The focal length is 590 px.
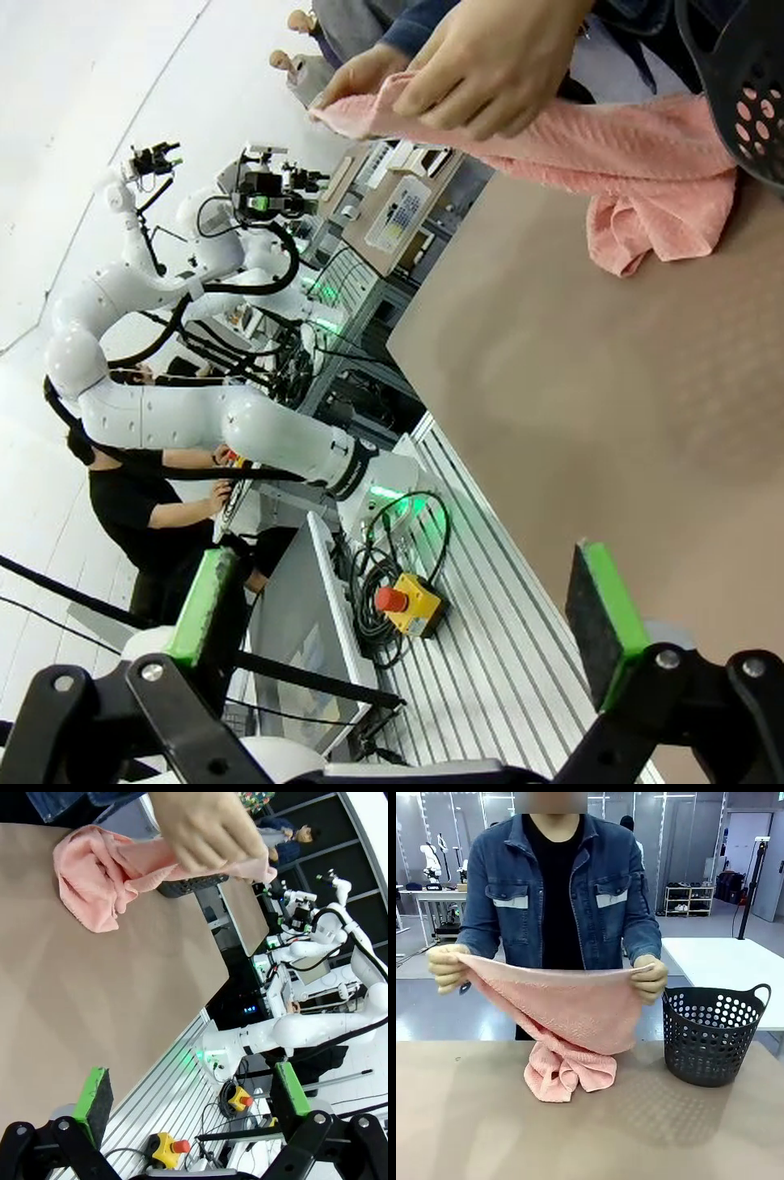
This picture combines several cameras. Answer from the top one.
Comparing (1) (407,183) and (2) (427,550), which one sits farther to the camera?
(1) (407,183)

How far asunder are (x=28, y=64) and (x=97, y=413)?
127.96 inches

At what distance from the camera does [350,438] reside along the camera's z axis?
110.1 centimetres

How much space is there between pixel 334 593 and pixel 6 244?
11.216 feet

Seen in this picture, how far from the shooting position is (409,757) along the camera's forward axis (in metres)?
0.784

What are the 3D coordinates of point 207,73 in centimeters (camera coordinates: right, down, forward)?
(-111.8, -194.8, 310.4)

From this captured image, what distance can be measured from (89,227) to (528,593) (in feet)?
11.497

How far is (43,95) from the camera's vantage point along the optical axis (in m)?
2.847

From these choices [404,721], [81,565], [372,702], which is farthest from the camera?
[81,565]

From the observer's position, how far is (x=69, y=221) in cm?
324.0

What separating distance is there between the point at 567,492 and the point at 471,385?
0.984 feet

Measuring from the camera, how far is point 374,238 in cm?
258.4

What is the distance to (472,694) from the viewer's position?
744 mm

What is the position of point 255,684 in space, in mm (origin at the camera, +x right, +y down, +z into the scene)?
(-334, 719, 1298)

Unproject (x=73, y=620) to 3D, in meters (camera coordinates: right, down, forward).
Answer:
(-1.391, 0.989, 2.174)

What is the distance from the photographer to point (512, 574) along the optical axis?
80.2 centimetres

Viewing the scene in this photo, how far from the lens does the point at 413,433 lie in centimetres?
126.0

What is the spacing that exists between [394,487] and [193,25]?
10.716 feet

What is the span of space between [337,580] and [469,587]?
1.350 feet

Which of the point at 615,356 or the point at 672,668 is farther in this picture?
the point at 615,356

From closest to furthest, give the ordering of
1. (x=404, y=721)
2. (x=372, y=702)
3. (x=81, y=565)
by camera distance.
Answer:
(x=372, y=702), (x=404, y=721), (x=81, y=565)

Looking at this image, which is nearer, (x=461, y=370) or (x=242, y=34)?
(x=461, y=370)

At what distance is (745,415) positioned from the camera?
43.3 centimetres
